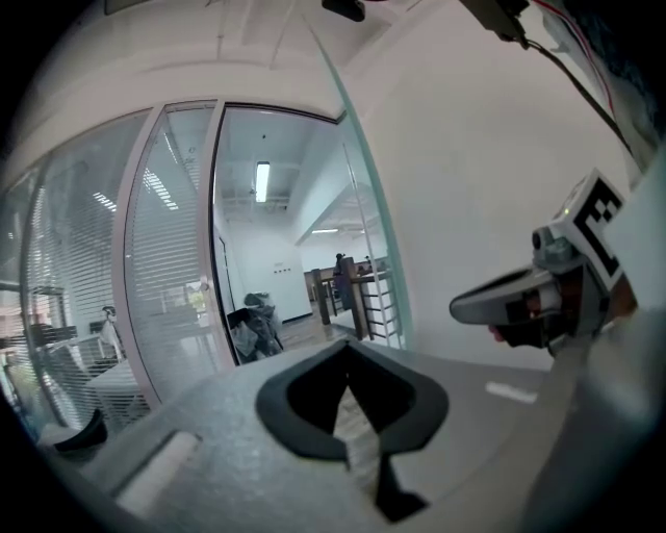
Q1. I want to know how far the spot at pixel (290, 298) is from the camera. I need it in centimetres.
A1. about 395.8 centimetres

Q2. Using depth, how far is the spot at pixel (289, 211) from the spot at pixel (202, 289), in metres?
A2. about 3.957 metres

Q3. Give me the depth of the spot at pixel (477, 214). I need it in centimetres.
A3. about 60.3 centimetres

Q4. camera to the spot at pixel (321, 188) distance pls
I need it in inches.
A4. about 91.8 inches

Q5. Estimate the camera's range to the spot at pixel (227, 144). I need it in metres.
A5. about 1.905 metres

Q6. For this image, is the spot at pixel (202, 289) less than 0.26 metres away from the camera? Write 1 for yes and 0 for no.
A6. 0

